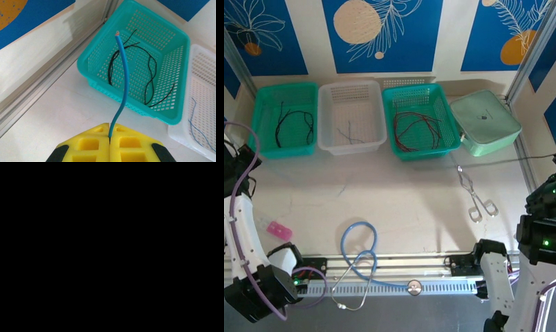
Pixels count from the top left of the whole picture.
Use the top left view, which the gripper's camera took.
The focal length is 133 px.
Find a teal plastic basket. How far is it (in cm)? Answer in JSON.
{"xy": [101, 81], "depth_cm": 27.4}
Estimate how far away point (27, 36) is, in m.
0.248
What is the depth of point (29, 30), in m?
0.243
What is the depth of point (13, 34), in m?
0.215
